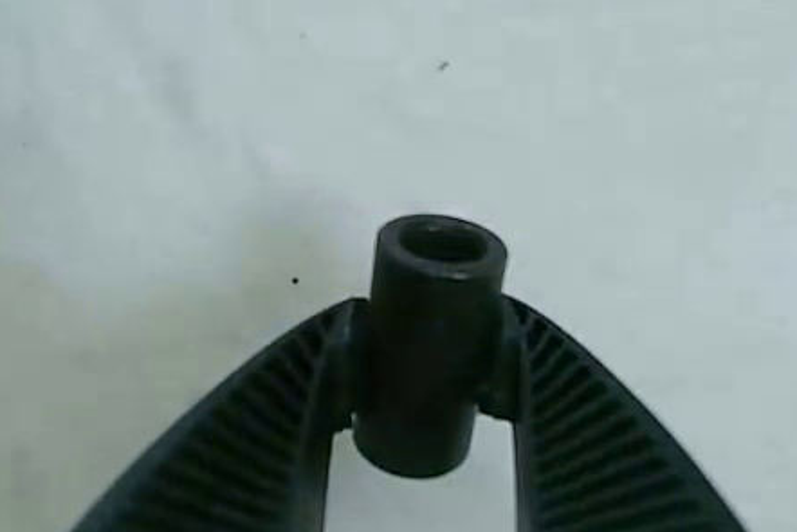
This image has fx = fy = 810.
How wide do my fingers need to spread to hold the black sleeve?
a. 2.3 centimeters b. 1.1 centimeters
a.
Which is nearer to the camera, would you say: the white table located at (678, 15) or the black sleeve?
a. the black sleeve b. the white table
a.
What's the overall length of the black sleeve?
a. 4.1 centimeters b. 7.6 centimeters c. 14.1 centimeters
a.
